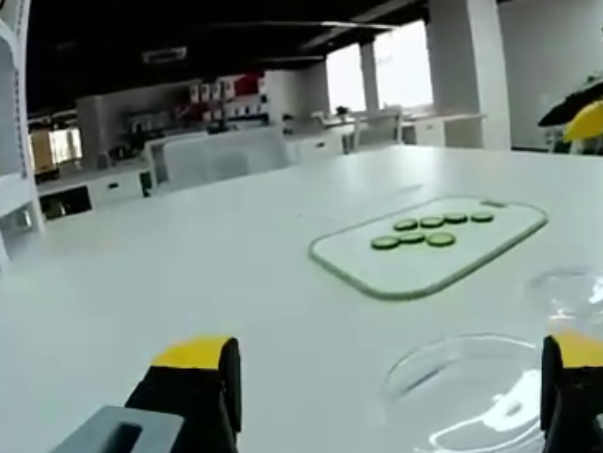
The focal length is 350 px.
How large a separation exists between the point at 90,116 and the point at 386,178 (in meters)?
6.151

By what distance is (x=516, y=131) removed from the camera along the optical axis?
450.1 cm

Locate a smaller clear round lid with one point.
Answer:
(577,296)

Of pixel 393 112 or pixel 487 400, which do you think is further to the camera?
pixel 393 112

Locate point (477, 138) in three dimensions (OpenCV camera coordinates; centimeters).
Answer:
(219.0, -107.5, 387.3)

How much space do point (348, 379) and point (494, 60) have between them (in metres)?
4.866

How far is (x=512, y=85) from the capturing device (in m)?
4.313

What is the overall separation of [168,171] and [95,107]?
5467 mm

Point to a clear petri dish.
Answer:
(469, 404)

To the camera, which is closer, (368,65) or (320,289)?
(320,289)

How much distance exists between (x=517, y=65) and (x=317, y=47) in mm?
3400

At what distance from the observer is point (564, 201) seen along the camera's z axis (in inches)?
16.65

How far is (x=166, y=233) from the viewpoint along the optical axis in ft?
2.046

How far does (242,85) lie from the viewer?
5705mm

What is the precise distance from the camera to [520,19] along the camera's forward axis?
3.785 metres

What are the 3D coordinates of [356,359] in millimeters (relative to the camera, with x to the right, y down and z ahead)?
(35, 96, 238)

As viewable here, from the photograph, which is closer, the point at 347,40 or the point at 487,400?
the point at 487,400

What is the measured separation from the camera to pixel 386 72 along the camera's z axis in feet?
17.387

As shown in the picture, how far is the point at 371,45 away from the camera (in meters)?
5.251

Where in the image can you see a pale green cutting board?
[378,271]
